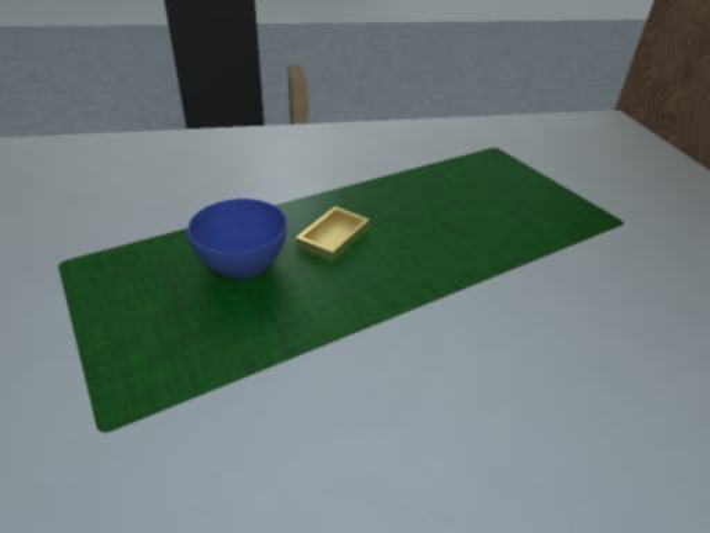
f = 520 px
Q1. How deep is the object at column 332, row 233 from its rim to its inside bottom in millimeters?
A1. roughly 10 mm

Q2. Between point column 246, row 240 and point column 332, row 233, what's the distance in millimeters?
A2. roughly 98 mm

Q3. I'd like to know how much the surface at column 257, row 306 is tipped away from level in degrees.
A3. roughly 0 degrees

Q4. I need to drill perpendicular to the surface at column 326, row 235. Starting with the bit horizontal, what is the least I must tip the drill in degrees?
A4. roughly 89 degrees

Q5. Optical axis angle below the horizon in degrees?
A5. roughly 39 degrees

